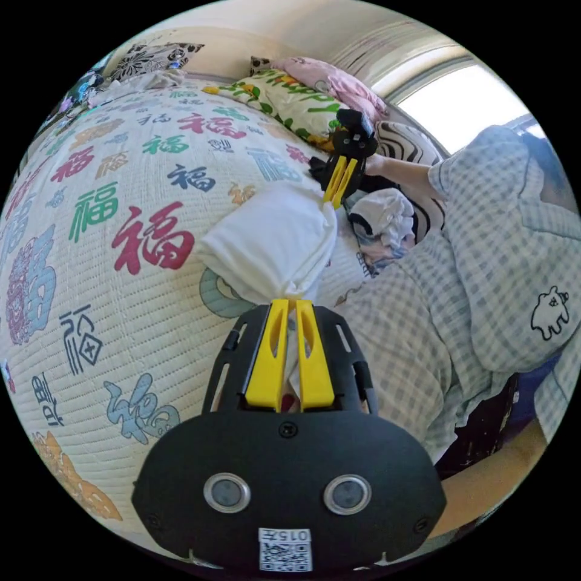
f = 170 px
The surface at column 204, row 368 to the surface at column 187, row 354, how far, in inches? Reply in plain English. It comes to 1.0 in.
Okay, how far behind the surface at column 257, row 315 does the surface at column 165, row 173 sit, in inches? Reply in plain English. The surface at column 165, row 173 is 3.8 in farther back.
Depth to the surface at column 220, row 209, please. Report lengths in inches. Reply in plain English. The camera is 9.6 in from the surface at column 220, row 209.
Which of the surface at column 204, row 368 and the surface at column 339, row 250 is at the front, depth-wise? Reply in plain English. The surface at column 204, row 368, I think.
